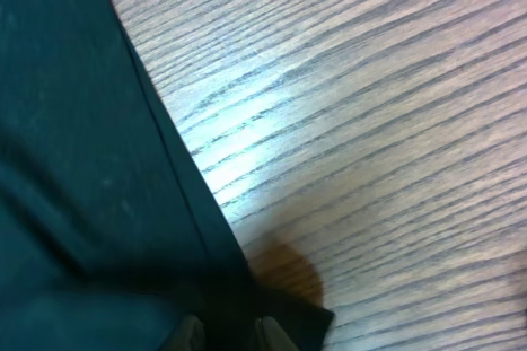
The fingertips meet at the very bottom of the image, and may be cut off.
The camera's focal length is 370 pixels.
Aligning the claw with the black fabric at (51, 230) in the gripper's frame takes 9.6 cm to the left and 2.5 cm down.
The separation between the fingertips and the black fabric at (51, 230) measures 14.1 cm.
